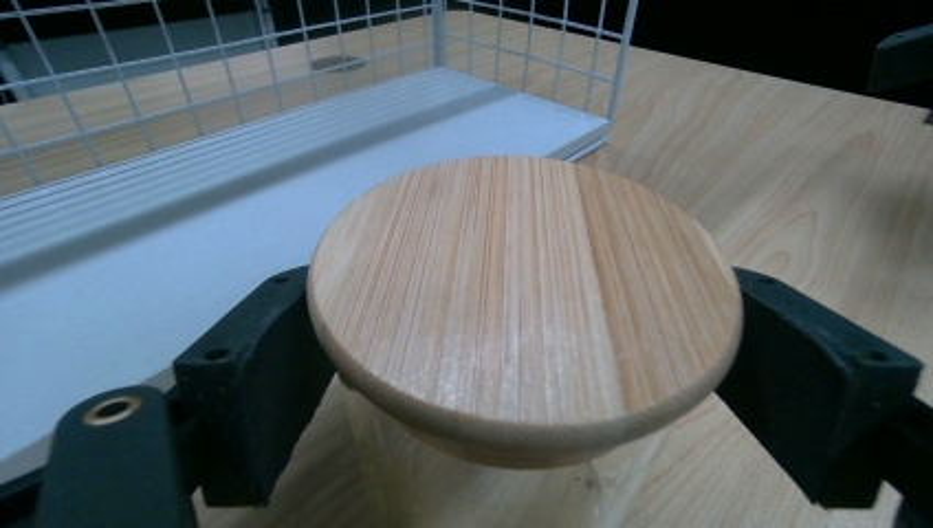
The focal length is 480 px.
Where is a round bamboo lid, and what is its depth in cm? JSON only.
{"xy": [524, 300], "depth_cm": 6.7}
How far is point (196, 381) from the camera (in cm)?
6.2
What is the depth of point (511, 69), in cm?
42.5
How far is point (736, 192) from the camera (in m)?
0.264
